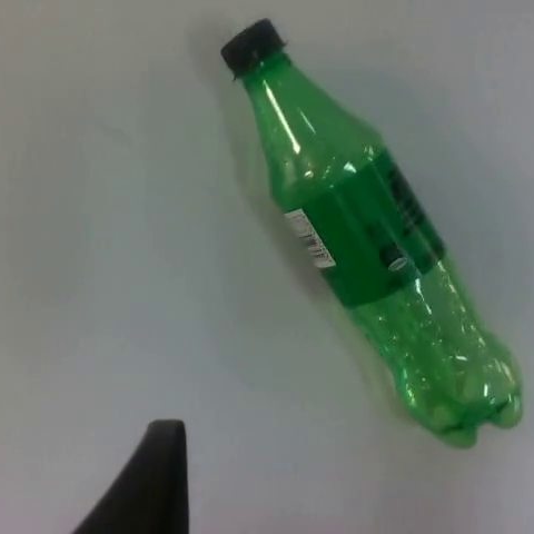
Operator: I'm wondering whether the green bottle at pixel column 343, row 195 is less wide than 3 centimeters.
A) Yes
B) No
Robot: B) No
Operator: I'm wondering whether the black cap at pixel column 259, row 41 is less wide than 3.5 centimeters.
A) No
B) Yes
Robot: B) Yes
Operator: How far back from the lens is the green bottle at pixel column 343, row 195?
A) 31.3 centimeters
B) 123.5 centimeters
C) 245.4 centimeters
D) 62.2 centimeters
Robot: A) 31.3 centimeters
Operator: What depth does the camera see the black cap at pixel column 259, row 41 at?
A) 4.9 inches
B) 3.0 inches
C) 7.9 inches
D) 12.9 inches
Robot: D) 12.9 inches
